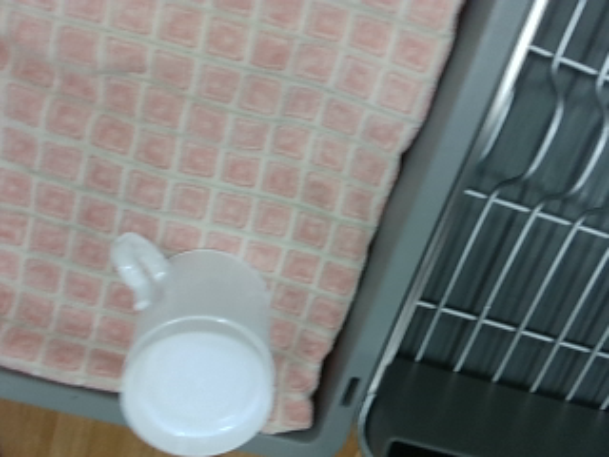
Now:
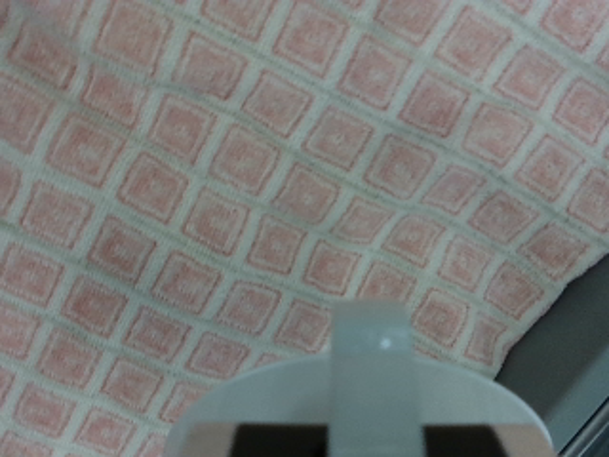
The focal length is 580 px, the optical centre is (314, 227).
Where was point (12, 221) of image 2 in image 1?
[37, 169]
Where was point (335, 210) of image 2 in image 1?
[227, 130]
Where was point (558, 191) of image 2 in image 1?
[369, 91]
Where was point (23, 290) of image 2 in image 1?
[54, 212]
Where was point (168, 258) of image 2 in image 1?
[131, 175]
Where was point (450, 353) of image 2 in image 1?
[331, 213]
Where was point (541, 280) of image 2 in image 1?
[381, 155]
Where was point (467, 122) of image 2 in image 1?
[294, 57]
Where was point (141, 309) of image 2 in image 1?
[124, 213]
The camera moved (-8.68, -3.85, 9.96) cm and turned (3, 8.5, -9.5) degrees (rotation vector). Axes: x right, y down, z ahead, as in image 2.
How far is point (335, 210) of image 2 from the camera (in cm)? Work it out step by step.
Same point in image 1: (227, 130)
Lens distortion: small
Without the rotation = (227, 130) rotated by (-3, -8.5, 9.5) degrees = (153, 138)
Parallax in x = 153 - 335 = -182 px
Pixels from centre = 153 - 314 = -161 px
Depth = (focal length × move right - pixels from centre × move ahead) / parallax = (580 × (-8.68) - (-161) × 9.96) / (-182) = (-5034.4 - (-1603.56)) / (-182) = -3430.84 / (-182) = 18.9 cm
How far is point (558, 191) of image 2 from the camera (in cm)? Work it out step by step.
Same point in image 1: (369, 91)
Lens distortion: small
Without the rotation = (369, 91) rotated by (-3, -8.5, 9.5) degrees = (302, 127)
Parallax in x = 302 - 558 = -256 px
Pixels from centre = 302 - 314 = -12 px
Depth = (focal length × move right - pixels from centre × move ahead) / parallax = (580 × (-8.68) - (-12) × 9.96) / (-256) = (-5034.4 - (-119.52)) / (-256) = -4914.88 / (-256) = 19.2 cm
